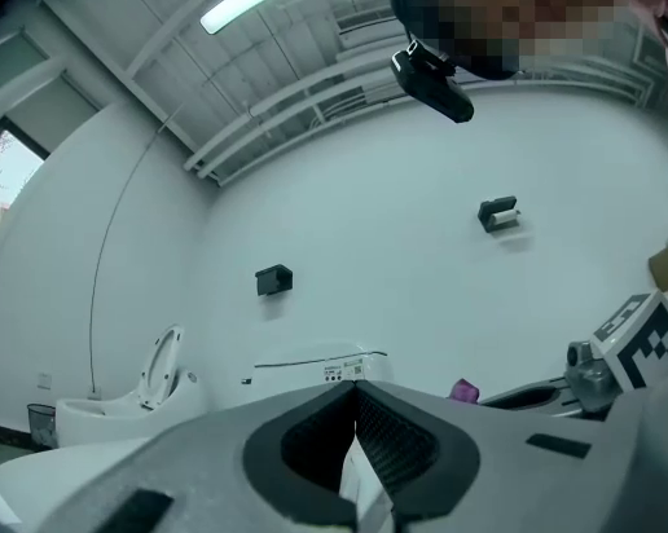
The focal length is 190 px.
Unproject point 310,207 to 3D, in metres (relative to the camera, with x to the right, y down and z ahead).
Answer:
(-0.155, -0.377, 1.235)

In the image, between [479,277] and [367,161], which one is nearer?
[479,277]

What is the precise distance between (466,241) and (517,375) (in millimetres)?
564

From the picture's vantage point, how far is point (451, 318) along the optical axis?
0.623 m

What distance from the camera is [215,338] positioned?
42.99 inches

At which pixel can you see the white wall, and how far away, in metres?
(456, 293), 0.657 metres

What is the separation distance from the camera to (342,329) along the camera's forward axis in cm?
78.7

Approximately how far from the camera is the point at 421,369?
588 mm

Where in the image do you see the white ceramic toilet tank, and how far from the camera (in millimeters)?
(326, 371), 425 millimeters

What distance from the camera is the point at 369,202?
1047 millimetres

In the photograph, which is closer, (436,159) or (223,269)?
(436,159)

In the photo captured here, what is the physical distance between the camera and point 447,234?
778mm

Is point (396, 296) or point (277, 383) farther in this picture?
point (396, 296)

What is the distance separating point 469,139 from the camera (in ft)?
3.229

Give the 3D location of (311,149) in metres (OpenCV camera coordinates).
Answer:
(-0.213, -1.049, 1.634)

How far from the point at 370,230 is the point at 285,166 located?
1200 millimetres

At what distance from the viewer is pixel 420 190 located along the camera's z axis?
3.104 ft

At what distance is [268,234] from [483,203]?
1.226 m

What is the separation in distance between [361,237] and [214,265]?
119.4cm
